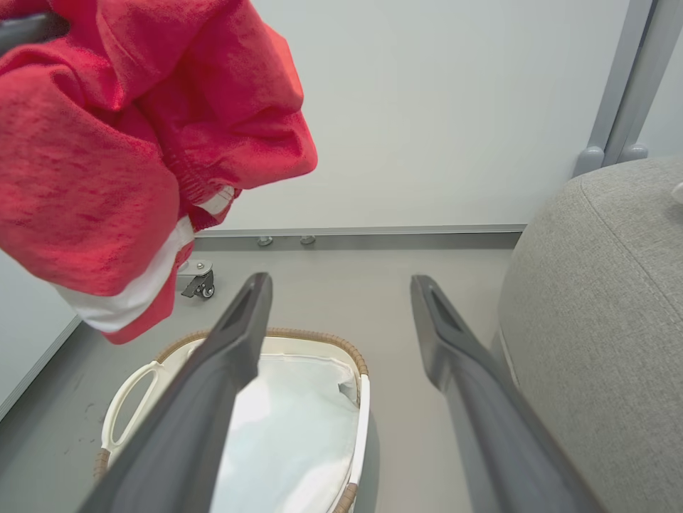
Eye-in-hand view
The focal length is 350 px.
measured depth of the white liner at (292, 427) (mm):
460
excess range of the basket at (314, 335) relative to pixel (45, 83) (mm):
346
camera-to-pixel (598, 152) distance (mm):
583
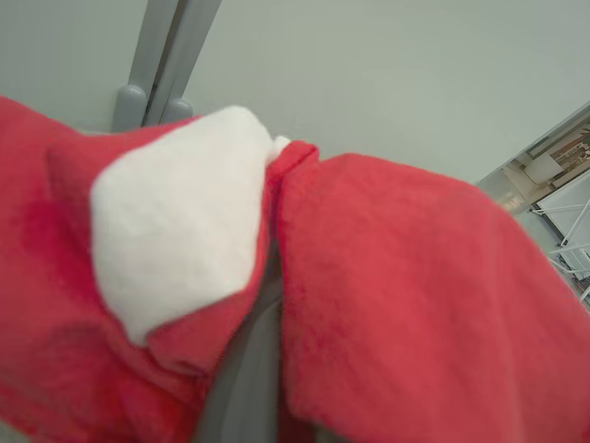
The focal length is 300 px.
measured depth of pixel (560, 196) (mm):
3341
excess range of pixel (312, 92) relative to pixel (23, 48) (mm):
191
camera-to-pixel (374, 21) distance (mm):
457
